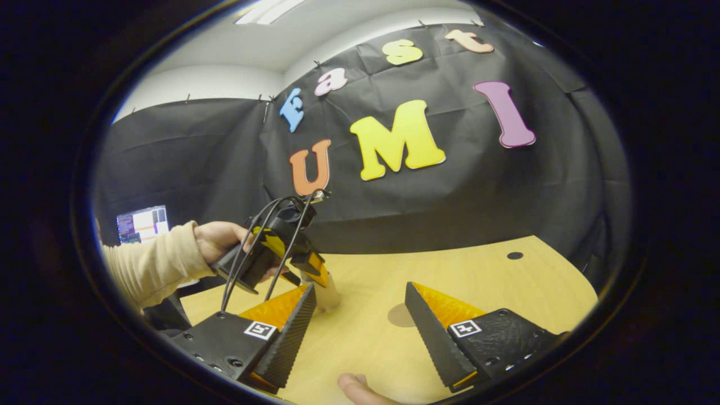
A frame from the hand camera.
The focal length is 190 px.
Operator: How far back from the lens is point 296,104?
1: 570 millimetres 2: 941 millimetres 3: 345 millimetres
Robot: 2
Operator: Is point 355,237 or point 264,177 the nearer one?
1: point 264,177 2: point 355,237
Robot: 2
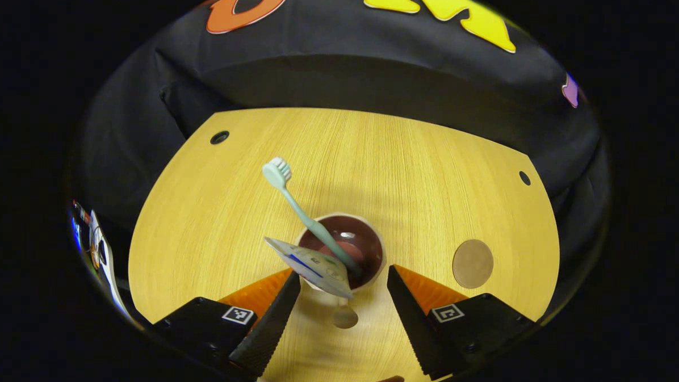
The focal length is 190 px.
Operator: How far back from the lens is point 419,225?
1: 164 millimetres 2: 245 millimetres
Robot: 2
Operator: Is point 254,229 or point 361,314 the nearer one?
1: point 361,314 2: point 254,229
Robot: 1
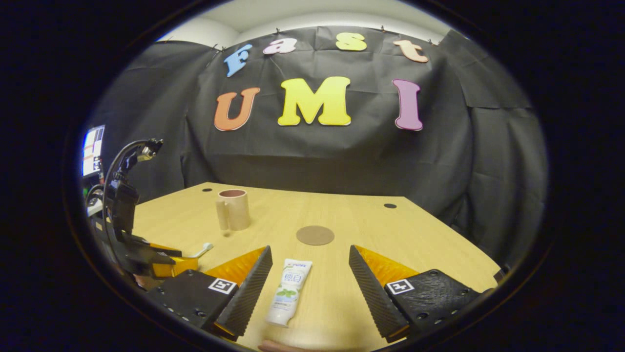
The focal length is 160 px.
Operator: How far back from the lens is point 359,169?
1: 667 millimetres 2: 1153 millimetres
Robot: 1
